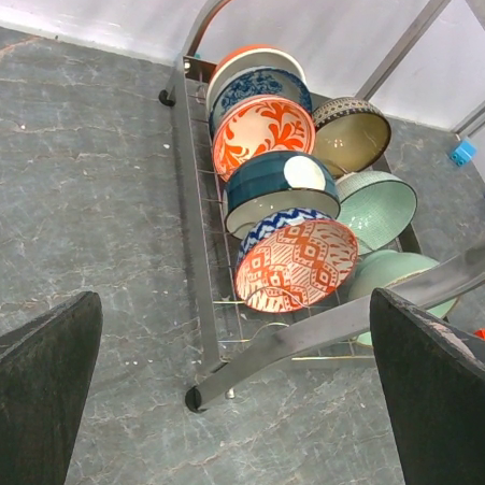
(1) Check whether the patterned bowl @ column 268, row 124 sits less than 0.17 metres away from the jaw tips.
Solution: no
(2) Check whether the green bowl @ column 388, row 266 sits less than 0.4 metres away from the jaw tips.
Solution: yes
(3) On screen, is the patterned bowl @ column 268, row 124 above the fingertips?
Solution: yes
